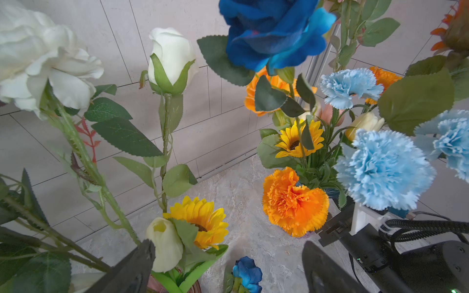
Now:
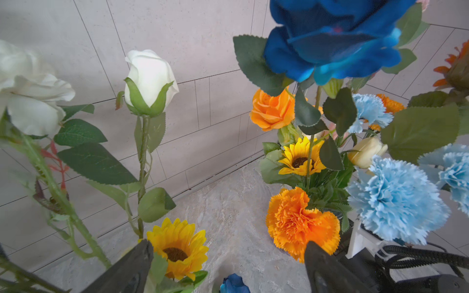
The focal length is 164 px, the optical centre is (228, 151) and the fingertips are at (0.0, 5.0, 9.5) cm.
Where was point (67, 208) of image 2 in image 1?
[99, 180]
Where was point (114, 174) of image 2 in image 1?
[143, 147]
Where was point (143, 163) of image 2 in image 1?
[166, 141]
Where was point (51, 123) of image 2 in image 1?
[85, 97]
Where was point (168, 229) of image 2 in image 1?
[188, 206]
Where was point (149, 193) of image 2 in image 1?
[172, 170]
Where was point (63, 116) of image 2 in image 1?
[94, 92]
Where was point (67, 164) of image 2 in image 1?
[101, 135]
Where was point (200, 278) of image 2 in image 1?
[221, 250]
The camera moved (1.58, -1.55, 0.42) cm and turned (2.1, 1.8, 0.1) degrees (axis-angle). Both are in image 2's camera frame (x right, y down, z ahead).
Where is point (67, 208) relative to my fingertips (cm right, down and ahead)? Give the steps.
Same point in image 1: (99, 180)
Lens distortion: small
Corrected for the turn = (99, 180) rotated by (-2.1, -1.8, -0.1) degrees = (90, 187)
Shift in x = 90 - 67 = 23 px
Pixels from centre = 90 - 228 = -138 px
Depth = (focal length · move right - pixels from centre · move ahead) / shift = (164 · 1.58 - (-138) · 0.42) / 23 = (259.12 - (-57.96)) / 23 = 317.08 / 23 = 13.8 cm
Right of the camera ≈ -13.6 cm
Down from the camera ≈ 4.4 cm
Offset = (right, down, depth) - fingertips = (-13.6, 4.4, 13.8) - (0.0, 5.0, 9.5) = (-13.6, -0.6, 4.3) cm
Between the fingers? no
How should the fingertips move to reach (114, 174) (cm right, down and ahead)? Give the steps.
Same point in image 1: (143, 147)
Lens distortion: small
Corrected for the turn = (143, 147) rotated by (-2.1, -1.8, -0.1) degrees = (136, 153)
Shift in x = 136 - 114 = 22 px
Pixels from centre = 136 - 228 = -92 px
Depth = (focal length · move right - pixels from centre · move ahead) / shift = (164 · 1.58 - (-92) · 0.42) / 22 = (259.12 - (-38.64)) / 22 = 297.76 / 22 = 13.5 cm
Right of the camera ≈ -9.4 cm
Down from the camera ≈ 1.7 cm
Offset = (right, down, depth) - fingertips = (-9.4, 1.7, 13.5) - (0.0, 5.0, 9.5) = (-9.4, -3.3, 4.0) cm
Between the fingers? no
